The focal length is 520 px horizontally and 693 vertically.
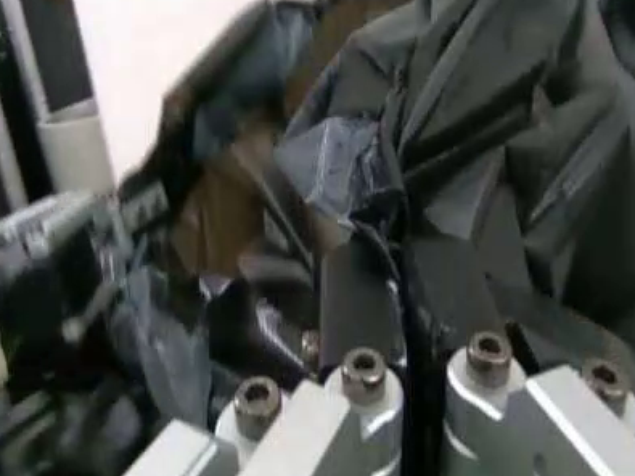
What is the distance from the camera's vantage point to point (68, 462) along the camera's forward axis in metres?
0.895

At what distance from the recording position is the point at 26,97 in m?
1.458

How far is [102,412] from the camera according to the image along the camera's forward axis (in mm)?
931

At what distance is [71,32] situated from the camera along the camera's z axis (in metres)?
1.423

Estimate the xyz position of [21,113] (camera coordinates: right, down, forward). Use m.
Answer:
(-0.818, -0.259, 1.456)

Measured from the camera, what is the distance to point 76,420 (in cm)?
92.4

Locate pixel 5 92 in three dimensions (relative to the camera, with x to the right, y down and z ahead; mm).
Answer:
(-844, -296, 1425)

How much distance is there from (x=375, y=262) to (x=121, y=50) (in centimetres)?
75.9

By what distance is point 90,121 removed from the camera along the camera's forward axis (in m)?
1.155

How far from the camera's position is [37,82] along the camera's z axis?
1.457 metres

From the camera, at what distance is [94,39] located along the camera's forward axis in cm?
80.8

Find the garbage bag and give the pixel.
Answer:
(467, 156)
